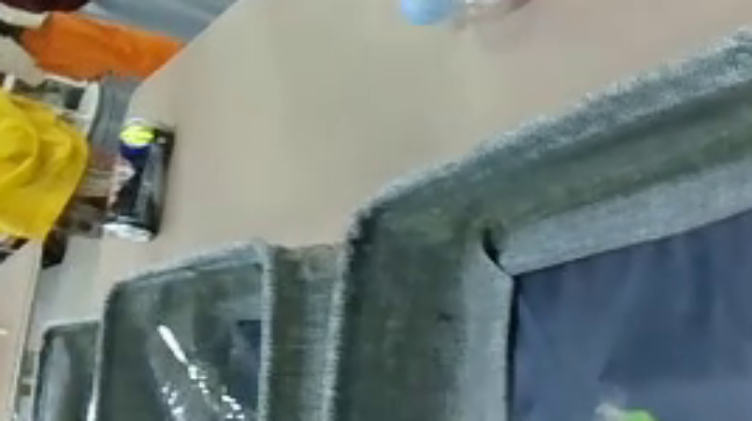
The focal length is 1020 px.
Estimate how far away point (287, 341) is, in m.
0.58
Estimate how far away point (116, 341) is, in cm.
81.1
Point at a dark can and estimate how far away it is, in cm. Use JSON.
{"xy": [136, 203], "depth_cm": 109.7}
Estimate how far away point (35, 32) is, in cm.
296.2
